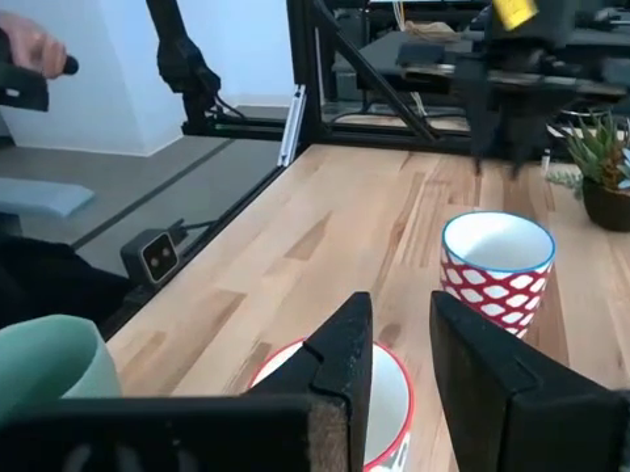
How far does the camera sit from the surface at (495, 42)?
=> 29.6 cm
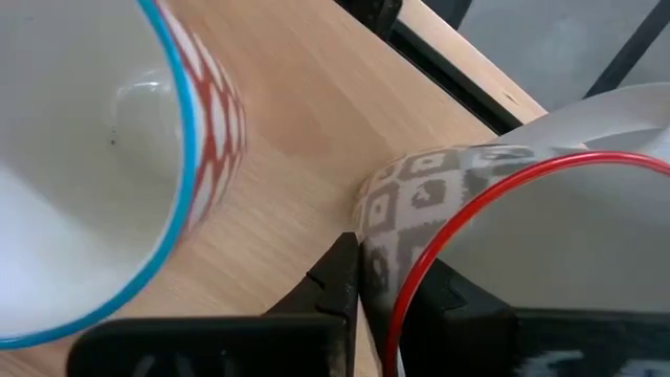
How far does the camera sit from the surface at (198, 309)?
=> 17.9 cm
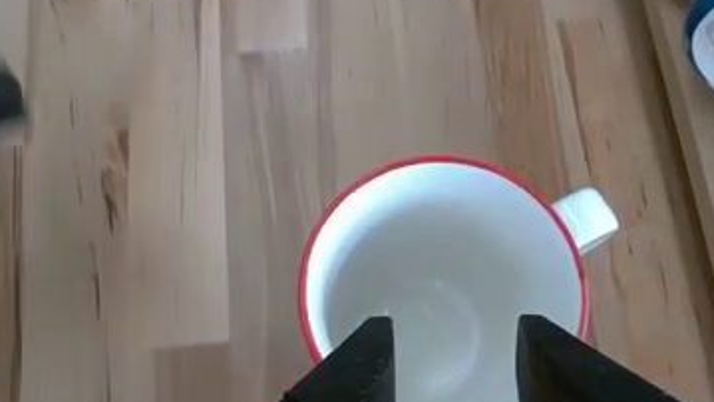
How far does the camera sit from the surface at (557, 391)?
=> 8.1 cm
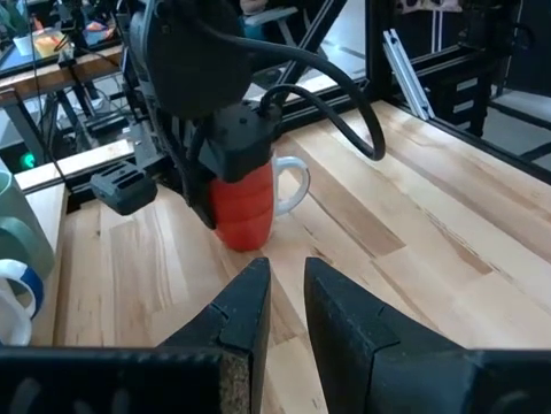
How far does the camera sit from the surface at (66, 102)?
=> 234.9 cm
